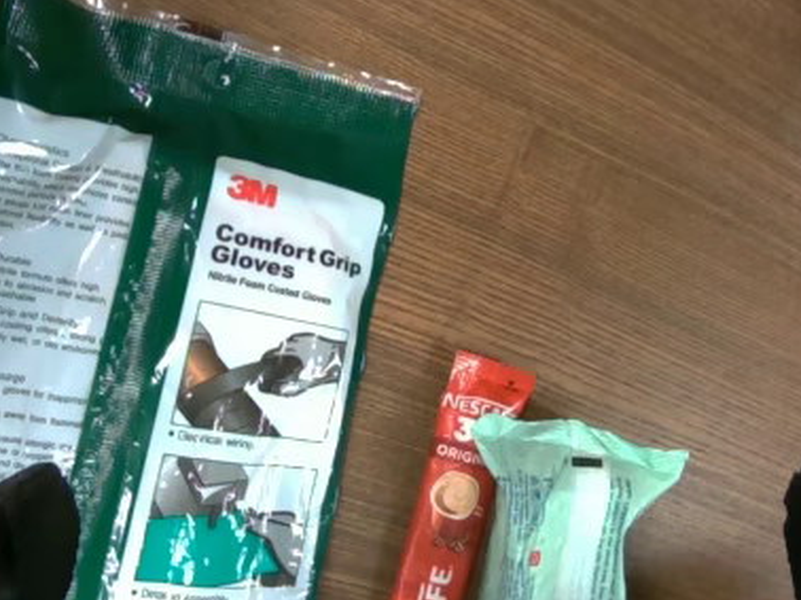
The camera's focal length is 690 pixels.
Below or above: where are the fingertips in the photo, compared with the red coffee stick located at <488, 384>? In the photo, the fingertips are below the red coffee stick located at <488, 384>.
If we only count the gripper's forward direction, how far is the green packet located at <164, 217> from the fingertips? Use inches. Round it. In the gripper's forward direction, the gap from the tips to the green packet located at <164, 217> measures 5 in.
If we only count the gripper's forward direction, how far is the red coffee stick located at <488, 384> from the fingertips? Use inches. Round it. In the gripper's forward direction, the gap from the tips to the red coffee stick located at <488, 384> measures 5 in.
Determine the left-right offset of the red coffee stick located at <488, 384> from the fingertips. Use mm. The lateral move that lines the hand up with the red coffee stick located at <488, 384> is 19 mm right.
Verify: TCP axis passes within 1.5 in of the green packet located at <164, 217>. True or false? false
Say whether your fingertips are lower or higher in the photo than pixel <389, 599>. The fingertips are higher in the photo.
